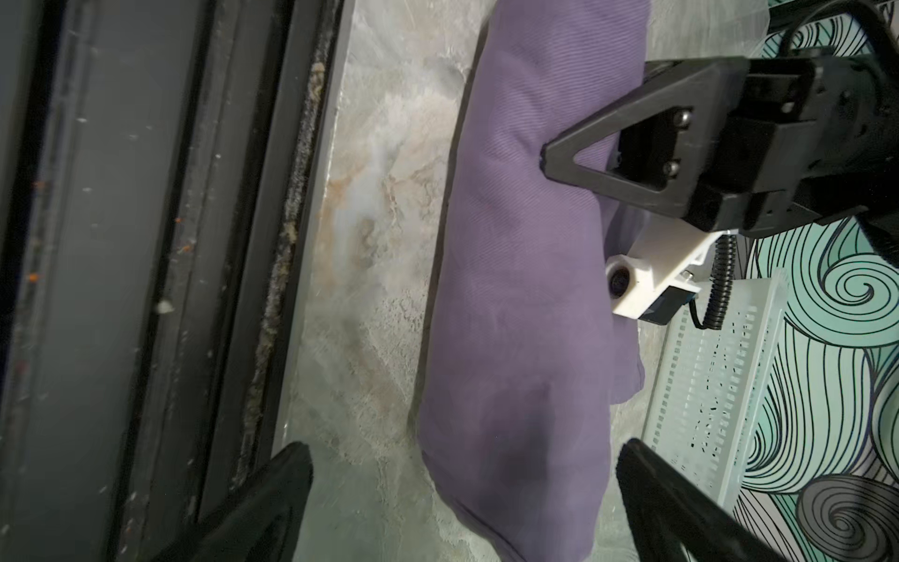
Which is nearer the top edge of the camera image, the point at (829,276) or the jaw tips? The point at (829,276) is nearer the top of the camera image than the jaw tips.
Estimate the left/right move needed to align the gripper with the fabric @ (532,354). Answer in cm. My estimate is 3.6 centimetres to the right.
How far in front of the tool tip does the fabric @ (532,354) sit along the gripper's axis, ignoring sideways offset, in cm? 5.5 centimetres forward.
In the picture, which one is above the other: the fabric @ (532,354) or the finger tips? In the picture, the fabric @ (532,354) is above the finger tips.
